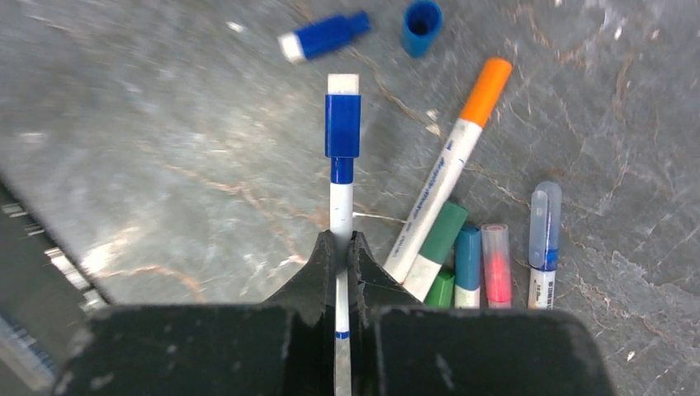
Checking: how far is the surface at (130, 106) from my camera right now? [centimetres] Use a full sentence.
From the lens, the surface at (130, 106) is about 18.8 cm away.
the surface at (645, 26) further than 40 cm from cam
No.
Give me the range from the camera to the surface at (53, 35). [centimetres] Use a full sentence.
The estimated depth of the surface at (53, 35) from the camera is 18.5 cm.
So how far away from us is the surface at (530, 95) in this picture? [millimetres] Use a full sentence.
From where the picture was taken, the surface at (530, 95) is about 170 mm away.
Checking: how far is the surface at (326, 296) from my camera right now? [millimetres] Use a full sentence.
The surface at (326, 296) appears at a camera distance of 82 mm.
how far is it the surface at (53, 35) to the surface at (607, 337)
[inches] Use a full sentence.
The segment joining the surface at (53, 35) and the surface at (607, 337) has a length of 13.1 in.
